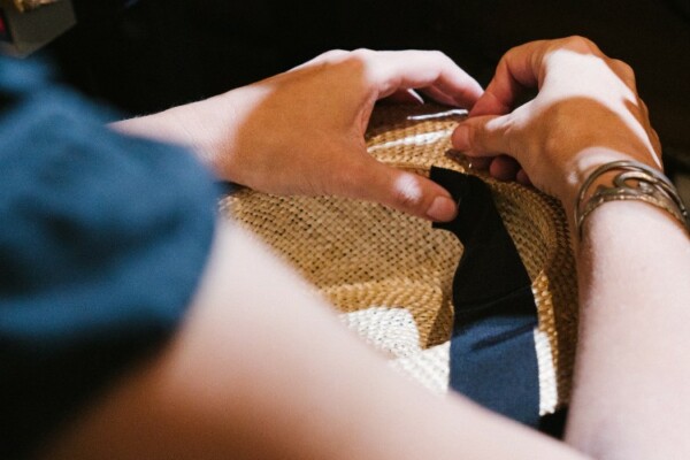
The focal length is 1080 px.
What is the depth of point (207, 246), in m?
0.305
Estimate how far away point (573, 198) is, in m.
0.463
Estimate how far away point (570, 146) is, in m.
0.476
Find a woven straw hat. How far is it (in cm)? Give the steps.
Position in the image: (418, 257)
Opposite edges: (242, 191), (576, 322)
Apparent size = sqrt((576 - 242)**2 + (322 - 191)**2) = 359 px
Physical size ~ 18.0 cm
Distance from the camera = focal length * physical size / apparent size = 1080 * 18.0 / 359 = 54.2 cm
